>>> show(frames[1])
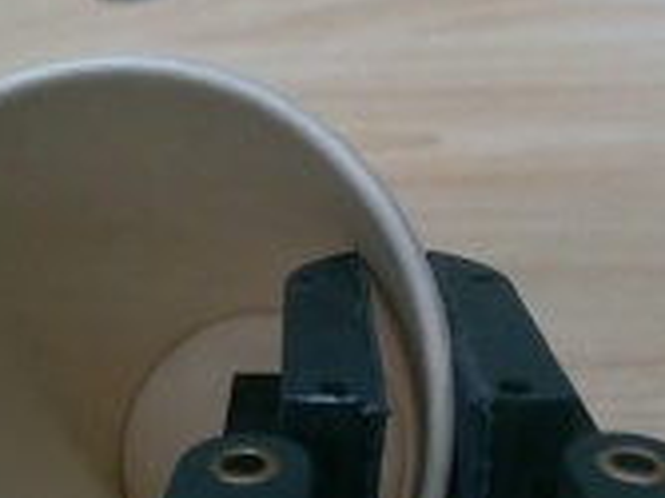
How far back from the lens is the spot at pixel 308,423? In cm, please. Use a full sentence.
The photo places the spot at pixel 308,423 at a depth of 7.7cm.
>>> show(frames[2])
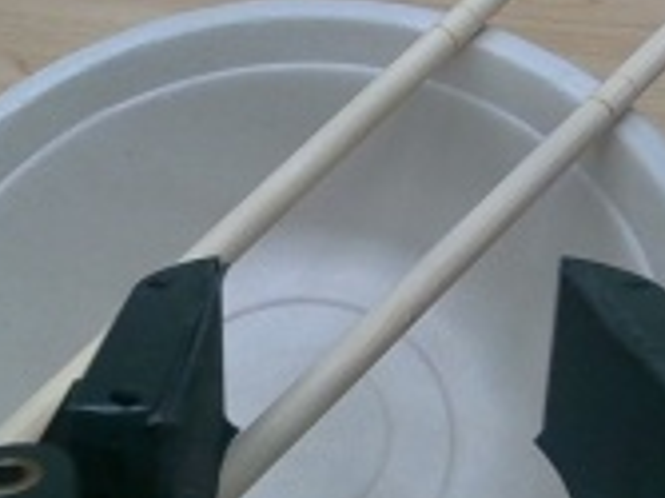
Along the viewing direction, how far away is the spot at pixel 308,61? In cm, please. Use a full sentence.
From the lens, the spot at pixel 308,61 is about 16.0cm away.
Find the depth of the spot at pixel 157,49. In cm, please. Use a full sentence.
The estimated depth of the spot at pixel 157,49 from the camera is 15.7cm.
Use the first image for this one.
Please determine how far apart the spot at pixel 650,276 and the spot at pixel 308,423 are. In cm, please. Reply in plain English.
Straight-line distance, the spot at pixel 650,276 to the spot at pixel 308,423: 15.4cm.
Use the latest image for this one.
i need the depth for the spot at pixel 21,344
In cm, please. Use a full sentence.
The distance between the lens and the spot at pixel 21,344 is 15.0cm.
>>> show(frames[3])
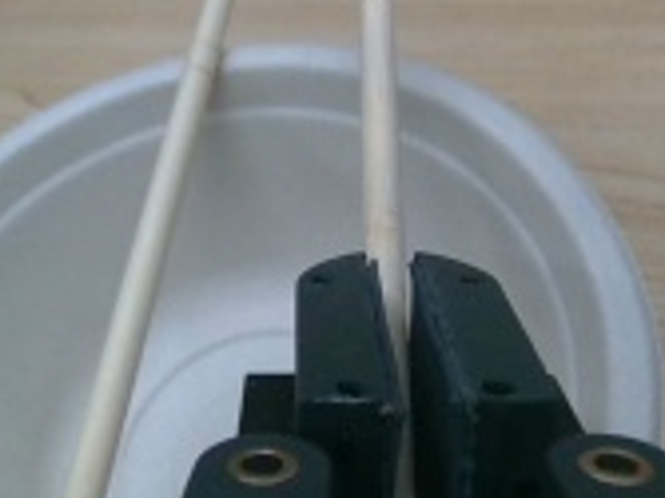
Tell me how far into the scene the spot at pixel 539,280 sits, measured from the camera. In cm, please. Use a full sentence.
Along the camera's viewing axis, the spot at pixel 539,280 is 15.3cm out.
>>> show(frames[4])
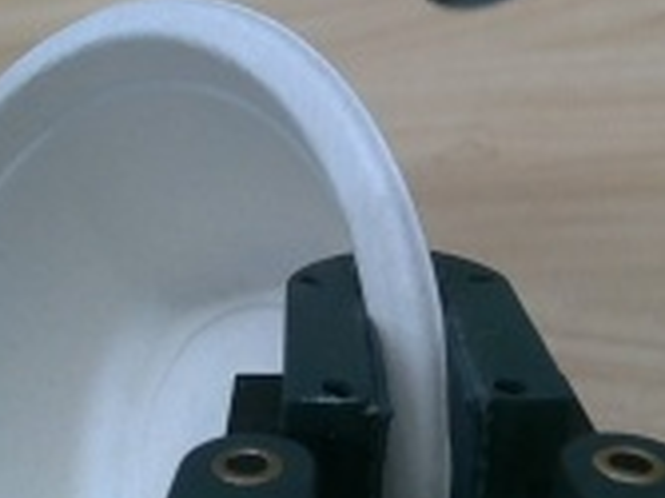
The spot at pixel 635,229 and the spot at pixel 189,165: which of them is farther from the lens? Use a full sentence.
Comparing how far the spot at pixel 635,229 and the spot at pixel 189,165 are from the camera, the farther is the spot at pixel 635,229.
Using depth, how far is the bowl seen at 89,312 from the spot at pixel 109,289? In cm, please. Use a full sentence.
The segment joining the bowl seen at 89,312 and the spot at pixel 109,289 has a length of 0.7cm.
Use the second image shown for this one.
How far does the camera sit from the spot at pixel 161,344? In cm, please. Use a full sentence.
Measured from the camera, the spot at pixel 161,344 is 8.2cm away.
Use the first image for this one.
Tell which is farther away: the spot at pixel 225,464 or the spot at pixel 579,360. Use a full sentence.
Of the two, the spot at pixel 225,464 and the spot at pixel 579,360, the farther is the spot at pixel 579,360.
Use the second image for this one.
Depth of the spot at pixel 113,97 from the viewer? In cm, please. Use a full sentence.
Looking through the camera, the spot at pixel 113,97 is about 15.7cm away.
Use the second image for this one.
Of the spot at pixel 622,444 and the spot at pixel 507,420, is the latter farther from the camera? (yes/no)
Yes.
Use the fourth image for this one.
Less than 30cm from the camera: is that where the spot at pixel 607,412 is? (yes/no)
Yes.
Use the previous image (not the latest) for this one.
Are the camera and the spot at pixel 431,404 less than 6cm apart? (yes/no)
No.
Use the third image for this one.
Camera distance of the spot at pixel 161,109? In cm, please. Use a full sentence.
The camera is separated from the spot at pixel 161,109 by 17.0cm.
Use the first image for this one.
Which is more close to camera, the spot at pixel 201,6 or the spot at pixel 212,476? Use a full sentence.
In the depth comparison of the spot at pixel 201,6 and the spot at pixel 212,476, the closer one is the spot at pixel 212,476.
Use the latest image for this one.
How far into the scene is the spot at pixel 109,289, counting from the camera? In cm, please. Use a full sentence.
Seen from the camera, the spot at pixel 109,289 lies at a depth of 19.4cm.
